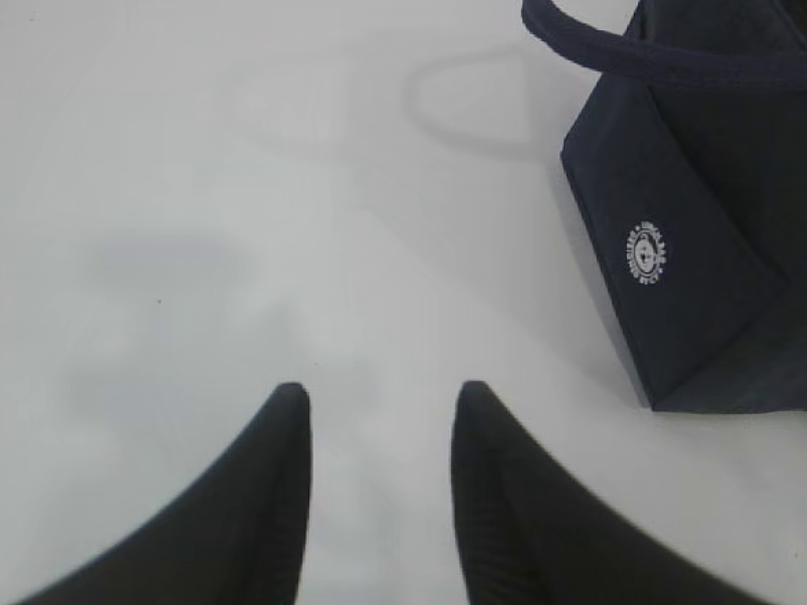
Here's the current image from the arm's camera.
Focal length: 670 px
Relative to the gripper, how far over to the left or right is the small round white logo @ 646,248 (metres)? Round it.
0.11 metres to the right

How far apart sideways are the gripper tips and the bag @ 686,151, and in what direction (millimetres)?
113 millimetres to the right

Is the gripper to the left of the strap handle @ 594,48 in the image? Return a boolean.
true

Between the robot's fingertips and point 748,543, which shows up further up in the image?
the robot's fingertips

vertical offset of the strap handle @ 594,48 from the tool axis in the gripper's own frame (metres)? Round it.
0.05 metres up

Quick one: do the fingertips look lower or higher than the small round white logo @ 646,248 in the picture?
lower

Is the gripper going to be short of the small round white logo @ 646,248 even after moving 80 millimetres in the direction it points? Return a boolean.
true

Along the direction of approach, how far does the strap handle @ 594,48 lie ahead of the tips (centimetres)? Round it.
approximately 14 centimetres

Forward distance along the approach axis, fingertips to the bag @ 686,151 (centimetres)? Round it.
approximately 15 centimetres

